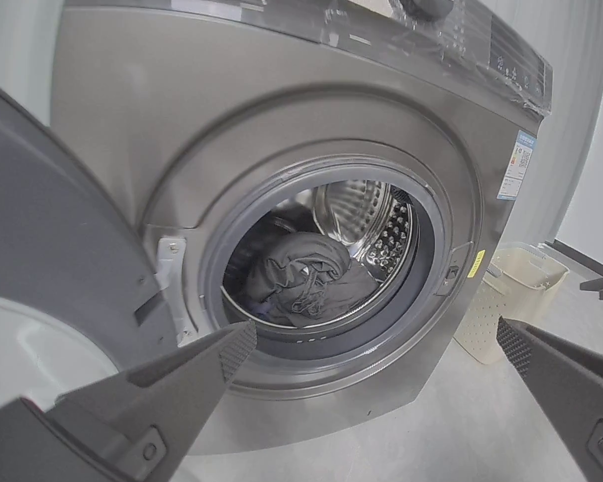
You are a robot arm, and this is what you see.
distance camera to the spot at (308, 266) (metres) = 0.457
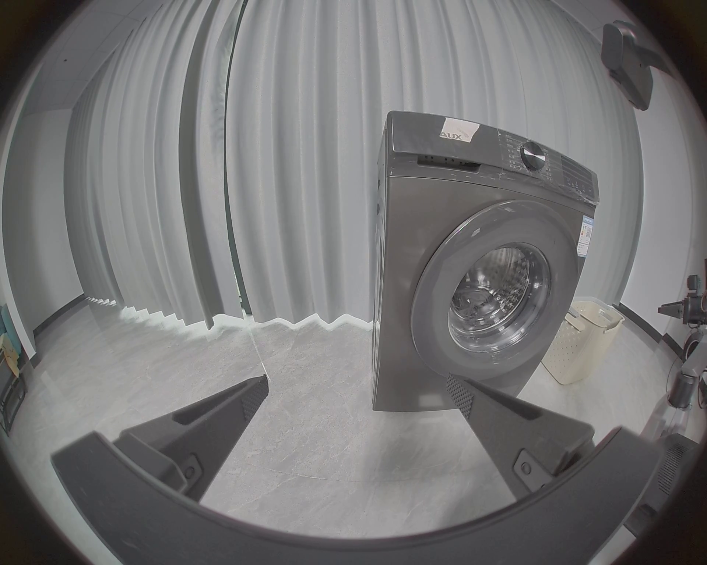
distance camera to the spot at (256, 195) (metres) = 0.829
